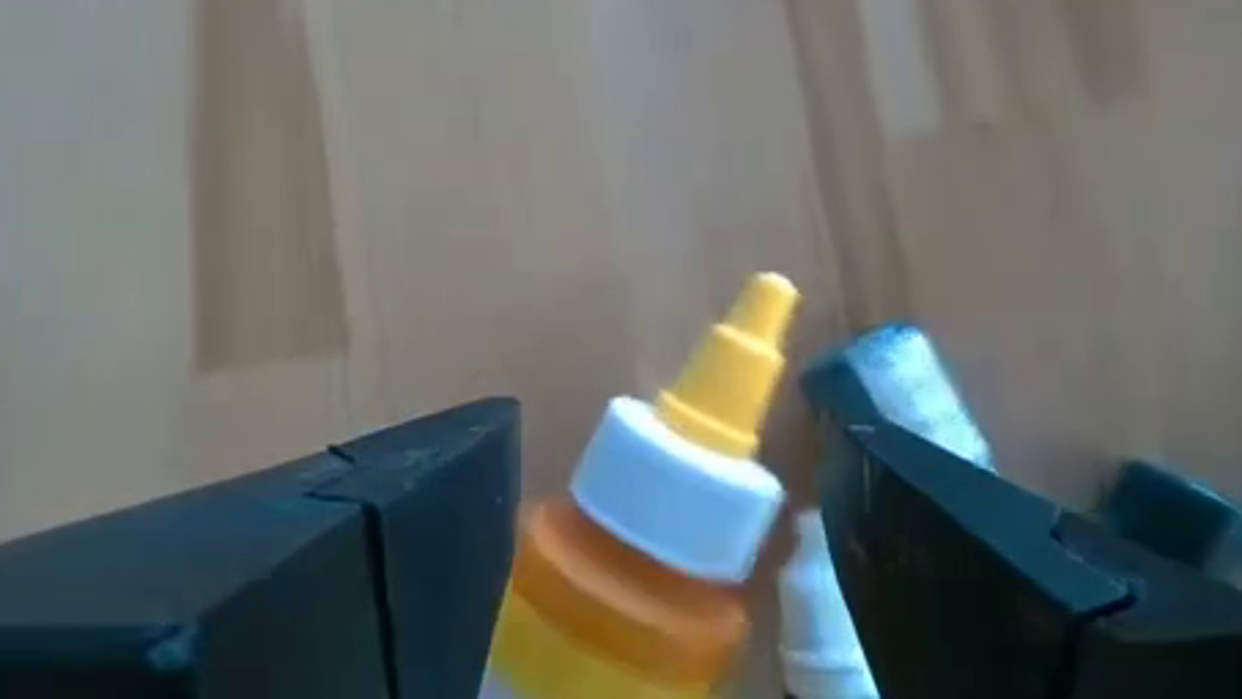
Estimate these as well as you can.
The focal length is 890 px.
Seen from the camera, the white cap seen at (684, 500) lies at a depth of 4 inches.
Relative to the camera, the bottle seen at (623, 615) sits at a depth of 4 inches.
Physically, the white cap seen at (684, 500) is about 1 inch in length.
